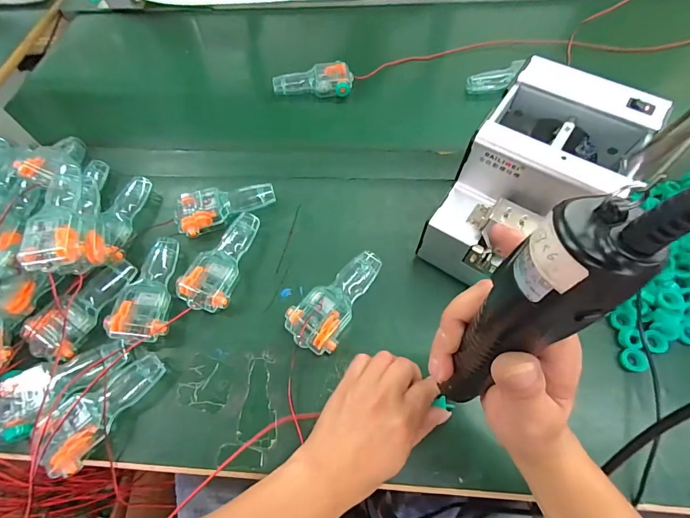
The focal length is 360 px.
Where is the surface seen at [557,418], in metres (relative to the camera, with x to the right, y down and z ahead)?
(0.119, 0.090, 0.209)

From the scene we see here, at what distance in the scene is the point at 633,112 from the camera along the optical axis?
0.322 m

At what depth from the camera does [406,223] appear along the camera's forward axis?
17.51 inches

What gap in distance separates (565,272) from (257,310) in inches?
12.70

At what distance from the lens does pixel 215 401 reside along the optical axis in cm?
34.9

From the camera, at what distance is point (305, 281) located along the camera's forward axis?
0.412 m

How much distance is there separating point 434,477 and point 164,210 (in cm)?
43.5

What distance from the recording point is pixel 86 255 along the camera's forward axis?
367 millimetres

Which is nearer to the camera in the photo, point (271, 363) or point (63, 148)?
point (271, 363)

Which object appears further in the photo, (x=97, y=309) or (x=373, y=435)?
(x=97, y=309)

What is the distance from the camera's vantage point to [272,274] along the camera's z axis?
0.416 m

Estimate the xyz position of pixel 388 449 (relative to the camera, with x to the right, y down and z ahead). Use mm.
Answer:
(32, 147, 279)

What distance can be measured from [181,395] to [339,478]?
0.181 m

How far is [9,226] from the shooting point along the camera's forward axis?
1.259ft

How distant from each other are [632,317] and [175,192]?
0.549 meters

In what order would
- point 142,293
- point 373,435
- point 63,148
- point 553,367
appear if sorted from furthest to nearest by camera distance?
point 63,148 → point 142,293 → point 373,435 → point 553,367

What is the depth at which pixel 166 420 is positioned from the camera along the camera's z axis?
1.127ft

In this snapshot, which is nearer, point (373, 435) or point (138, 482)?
point (373, 435)

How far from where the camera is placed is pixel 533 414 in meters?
0.199

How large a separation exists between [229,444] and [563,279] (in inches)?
12.66

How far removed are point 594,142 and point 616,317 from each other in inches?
7.19

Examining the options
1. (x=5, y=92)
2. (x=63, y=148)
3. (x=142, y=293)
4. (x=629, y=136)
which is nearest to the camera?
(x=629, y=136)

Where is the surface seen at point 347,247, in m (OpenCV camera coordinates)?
(0.001, -0.014, 0.436)
